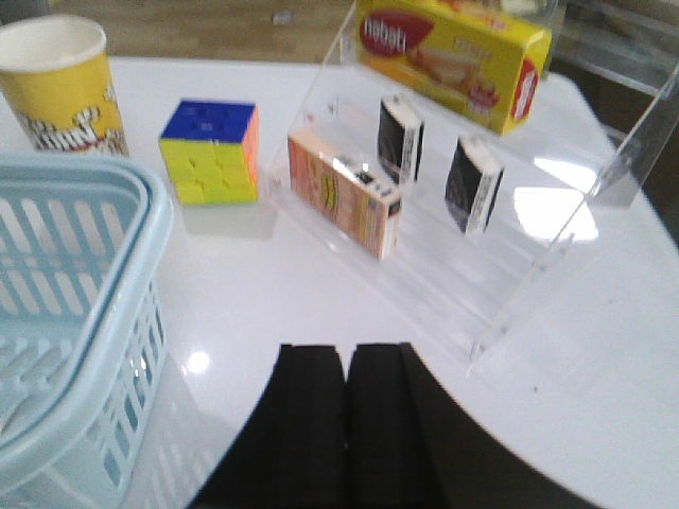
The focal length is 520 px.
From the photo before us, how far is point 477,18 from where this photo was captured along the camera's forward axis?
438 mm

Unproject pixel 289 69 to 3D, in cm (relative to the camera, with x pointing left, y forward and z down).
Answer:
(7.7, 85.4, -28.1)

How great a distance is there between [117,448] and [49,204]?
0.592ft

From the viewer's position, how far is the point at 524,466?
76 millimetres

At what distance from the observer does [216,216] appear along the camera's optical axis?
1.953ft

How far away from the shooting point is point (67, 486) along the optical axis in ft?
0.95

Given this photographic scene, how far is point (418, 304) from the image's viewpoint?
513 mm

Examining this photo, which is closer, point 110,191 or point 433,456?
point 433,456

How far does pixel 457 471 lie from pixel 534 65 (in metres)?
0.42

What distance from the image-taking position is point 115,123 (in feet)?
1.90

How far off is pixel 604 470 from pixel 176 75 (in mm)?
762

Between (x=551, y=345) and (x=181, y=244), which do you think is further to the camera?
(x=181, y=244)

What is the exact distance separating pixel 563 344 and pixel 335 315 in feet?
0.70

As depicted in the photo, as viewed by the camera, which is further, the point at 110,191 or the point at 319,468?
the point at 110,191

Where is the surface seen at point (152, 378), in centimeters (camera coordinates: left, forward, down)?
(14.6, 41.6, 10.8)

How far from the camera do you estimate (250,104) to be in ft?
1.98

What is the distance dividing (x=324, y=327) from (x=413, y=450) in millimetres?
412

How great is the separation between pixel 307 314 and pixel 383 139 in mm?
186

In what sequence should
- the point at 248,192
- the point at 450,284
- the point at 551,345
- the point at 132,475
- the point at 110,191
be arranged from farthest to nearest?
the point at 248,192 → the point at 450,284 → the point at 551,345 → the point at 132,475 → the point at 110,191

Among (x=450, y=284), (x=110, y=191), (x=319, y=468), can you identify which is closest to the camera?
(x=319, y=468)

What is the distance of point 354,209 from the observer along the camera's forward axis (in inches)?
20.89

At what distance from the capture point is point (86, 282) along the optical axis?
0.43 m

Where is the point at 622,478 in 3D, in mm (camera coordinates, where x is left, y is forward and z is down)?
(-218, 402, 181)
